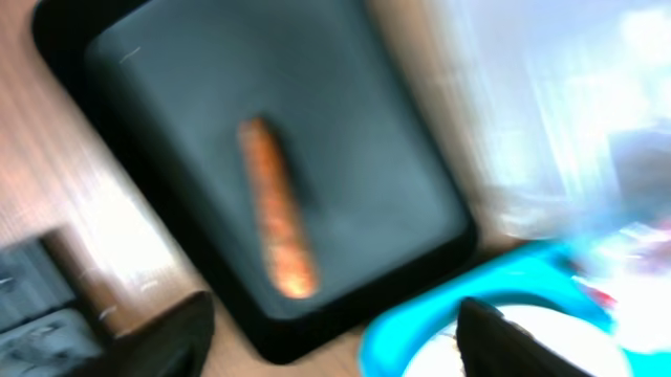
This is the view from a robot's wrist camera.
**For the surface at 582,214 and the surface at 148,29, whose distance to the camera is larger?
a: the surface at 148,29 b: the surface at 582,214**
b

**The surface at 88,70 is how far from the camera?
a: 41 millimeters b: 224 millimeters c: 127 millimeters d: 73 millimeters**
b

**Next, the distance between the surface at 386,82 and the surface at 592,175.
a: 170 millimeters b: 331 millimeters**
a

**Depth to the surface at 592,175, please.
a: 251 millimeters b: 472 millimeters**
a

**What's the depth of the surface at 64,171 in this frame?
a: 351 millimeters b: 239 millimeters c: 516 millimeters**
b

